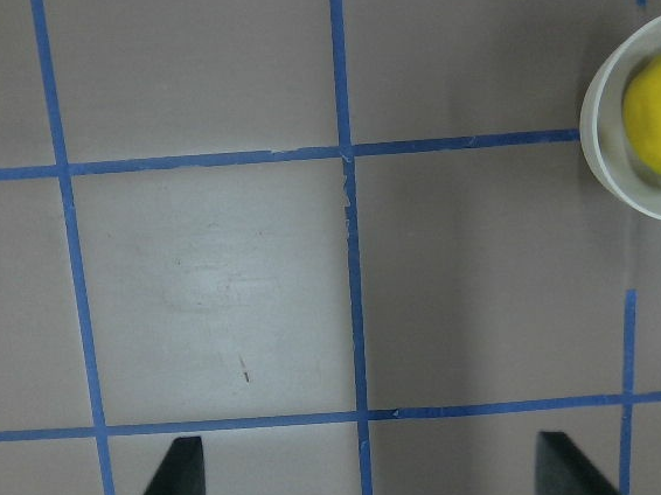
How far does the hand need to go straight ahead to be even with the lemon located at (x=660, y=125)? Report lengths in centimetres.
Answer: Around 25.4 centimetres.
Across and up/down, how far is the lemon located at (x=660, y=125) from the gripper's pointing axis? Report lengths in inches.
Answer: Right 9.2 inches, up 4.8 inches.
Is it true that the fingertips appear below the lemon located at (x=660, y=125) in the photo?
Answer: Yes.
